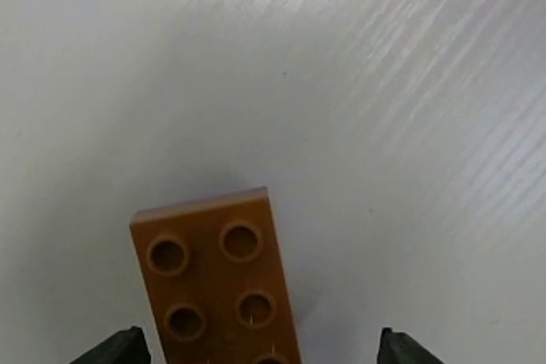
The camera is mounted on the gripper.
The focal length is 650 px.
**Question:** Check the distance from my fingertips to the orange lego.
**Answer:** 1.0cm

